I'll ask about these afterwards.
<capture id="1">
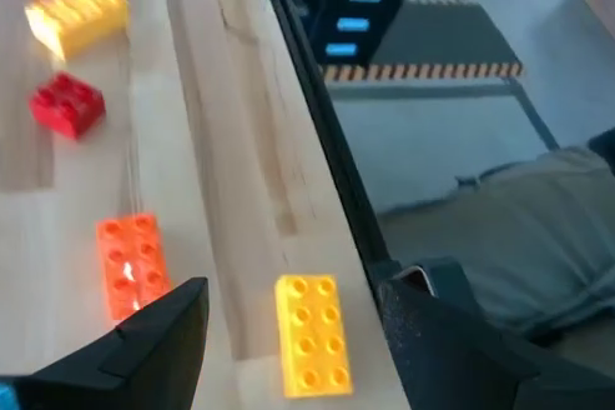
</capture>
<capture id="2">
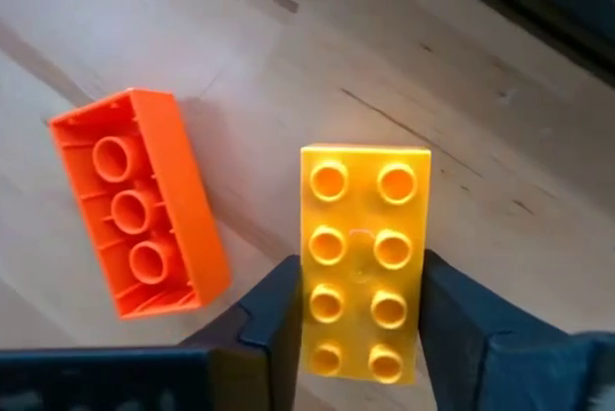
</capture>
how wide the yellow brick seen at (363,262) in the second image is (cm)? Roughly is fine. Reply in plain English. The real width of the yellow brick seen at (363,262) in the second image is roughly 3 centimeters.
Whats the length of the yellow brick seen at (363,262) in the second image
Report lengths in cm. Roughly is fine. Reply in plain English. Lengthwise, the yellow brick seen at (363,262) in the second image comes in at around 6 centimeters.
